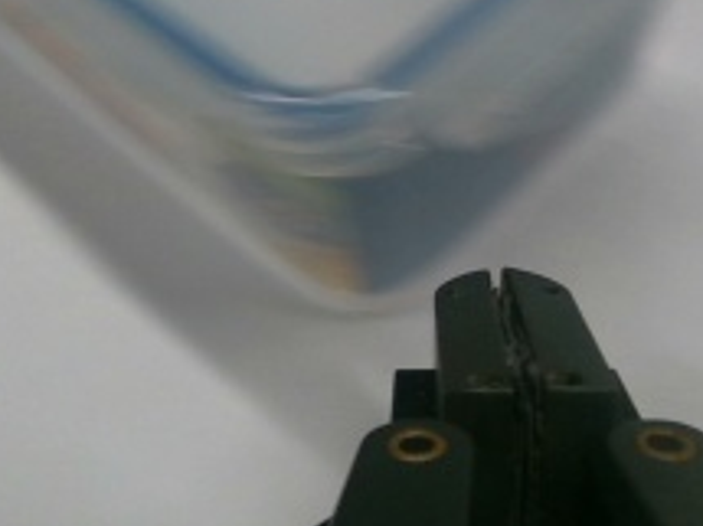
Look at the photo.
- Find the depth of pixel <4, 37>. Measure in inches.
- 9.2 inches
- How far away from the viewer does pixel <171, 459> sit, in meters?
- 0.154 meters
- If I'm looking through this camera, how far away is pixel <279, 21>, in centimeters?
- 21.6 centimeters
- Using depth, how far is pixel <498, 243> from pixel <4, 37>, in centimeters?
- 16.8 centimeters
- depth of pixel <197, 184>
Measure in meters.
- 0.193 meters
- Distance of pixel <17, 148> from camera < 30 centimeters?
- yes
